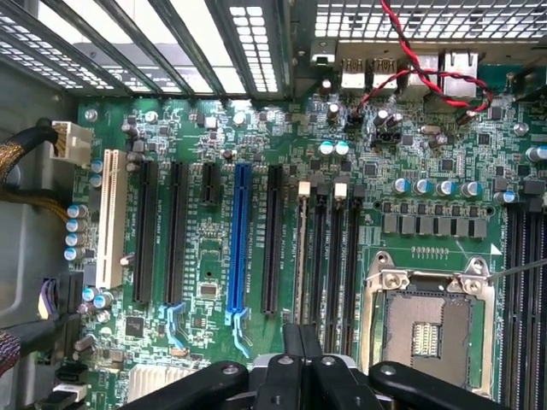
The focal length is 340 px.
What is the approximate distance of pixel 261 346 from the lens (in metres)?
0.21

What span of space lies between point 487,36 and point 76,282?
0.891ft

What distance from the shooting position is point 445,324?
19.9 centimetres

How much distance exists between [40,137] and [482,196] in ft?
0.82

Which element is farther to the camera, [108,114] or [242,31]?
[108,114]

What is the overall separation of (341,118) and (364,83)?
2.4cm

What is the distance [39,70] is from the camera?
0.19m

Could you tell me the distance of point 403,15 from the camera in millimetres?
152

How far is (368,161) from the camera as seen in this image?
0.682 feet

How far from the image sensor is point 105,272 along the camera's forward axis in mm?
207

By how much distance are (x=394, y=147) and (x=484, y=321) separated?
0.385 feet

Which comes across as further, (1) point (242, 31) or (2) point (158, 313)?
(2) point (158, 313)

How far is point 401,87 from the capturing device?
19.5cm

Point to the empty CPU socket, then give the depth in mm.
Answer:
[428,329], 201 mm

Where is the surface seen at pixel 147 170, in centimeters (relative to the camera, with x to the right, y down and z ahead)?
(-7.9, -2.4, 21.1)

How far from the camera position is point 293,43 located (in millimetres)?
173

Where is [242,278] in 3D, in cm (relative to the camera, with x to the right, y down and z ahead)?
(-1.9, 4.3, 20.7)
